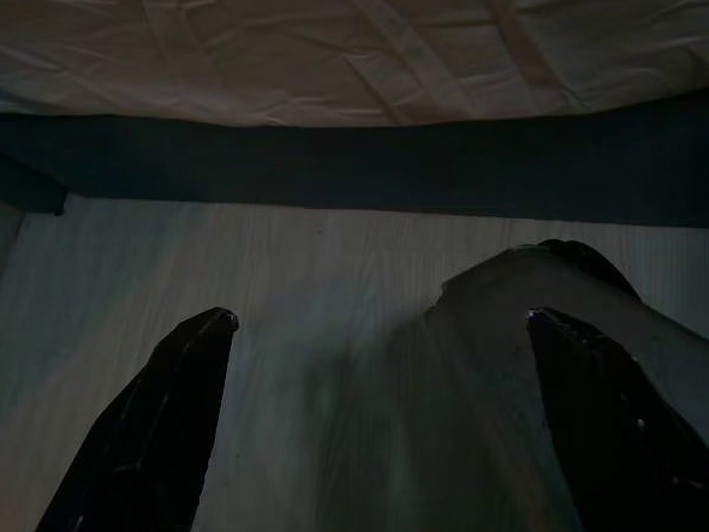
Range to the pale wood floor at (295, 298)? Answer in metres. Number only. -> 0.541
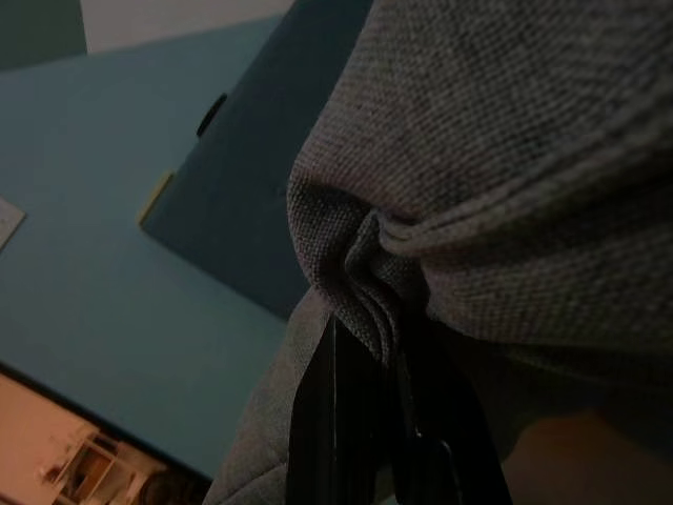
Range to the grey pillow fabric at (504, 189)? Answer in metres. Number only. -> 0.055
